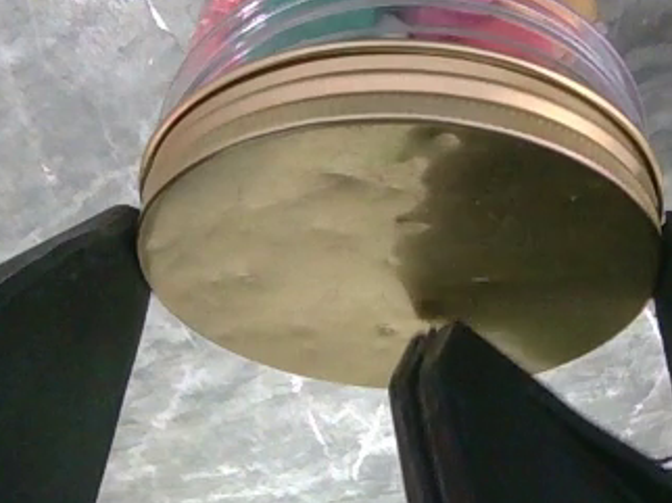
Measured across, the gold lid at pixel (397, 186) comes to 7.5 centimeters.
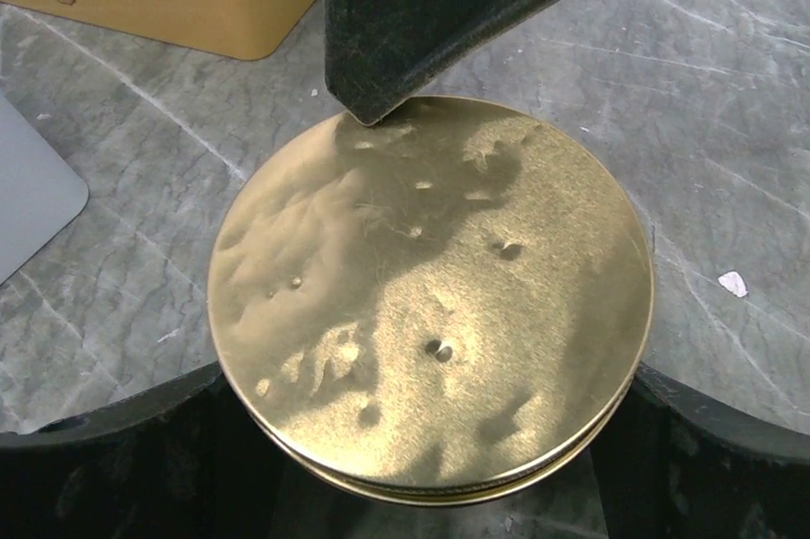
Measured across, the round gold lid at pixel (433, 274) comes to 7.7 centimeters.
